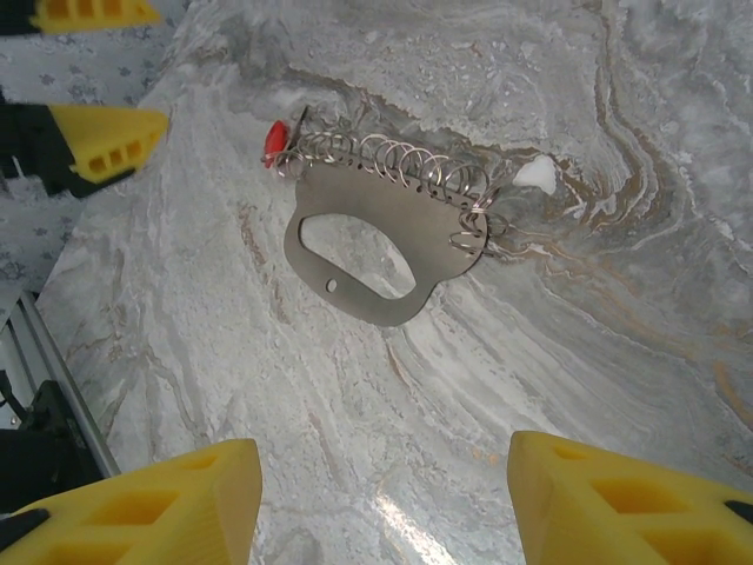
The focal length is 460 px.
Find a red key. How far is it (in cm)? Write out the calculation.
Position in the image: (275, 144)
Endpoints: (264, 164), (284, 124)
Span in pixels = sqrt((284 - 264)^2 + (164 - 124)^2) = 45 px
Actual span ≈ 3.4 cm
Distance = focal length * actual span / span in pixels = 460 * 3.4 / 45 = 34.8 cm
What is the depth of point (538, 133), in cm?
21.9
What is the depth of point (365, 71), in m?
0.312
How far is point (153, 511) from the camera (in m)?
0.072
